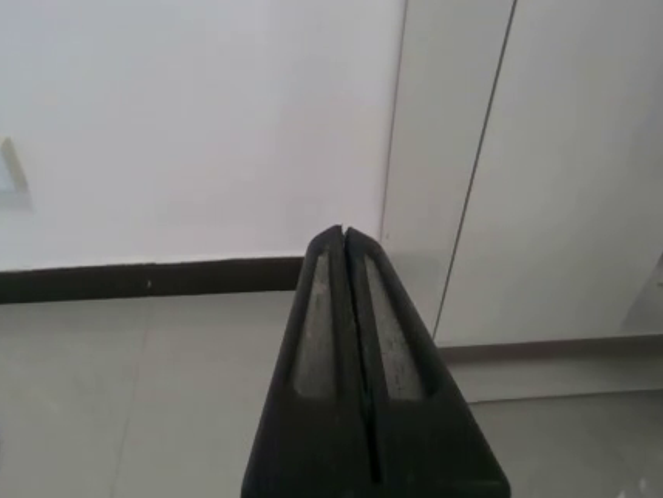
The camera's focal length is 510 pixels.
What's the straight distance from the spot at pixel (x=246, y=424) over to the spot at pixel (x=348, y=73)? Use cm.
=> 47.0 cm.
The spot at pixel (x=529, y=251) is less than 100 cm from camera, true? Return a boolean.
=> True
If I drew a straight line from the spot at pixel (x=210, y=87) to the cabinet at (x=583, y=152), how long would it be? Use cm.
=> 42.5 cm.
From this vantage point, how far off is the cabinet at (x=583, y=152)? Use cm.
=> 46.0 cm.
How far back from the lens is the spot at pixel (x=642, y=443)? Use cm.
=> 67.6 cm.
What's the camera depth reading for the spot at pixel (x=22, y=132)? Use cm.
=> 61.5 cm.
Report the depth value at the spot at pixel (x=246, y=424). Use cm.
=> 64.6 cm.
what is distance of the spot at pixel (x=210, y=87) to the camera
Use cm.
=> 62.4 cm.
